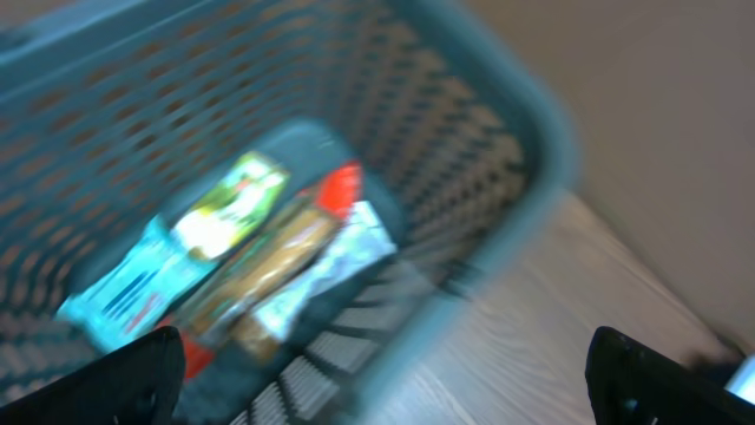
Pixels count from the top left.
### Is a small rightward camera yaw a good way to centre the teal packet at (119, 308)?
no

### To centre the teal packet at (119, 308) in a zoomed-in view, which direction should the view window pan, right or left?
left

### Hit the basket at (153, 87) sideways toward the nearest side edge of the frame. Which way is that, left or right?
left

### To approach the green packet at (231, 210), should a gripper at the image's centre head right or left in the picture?
left

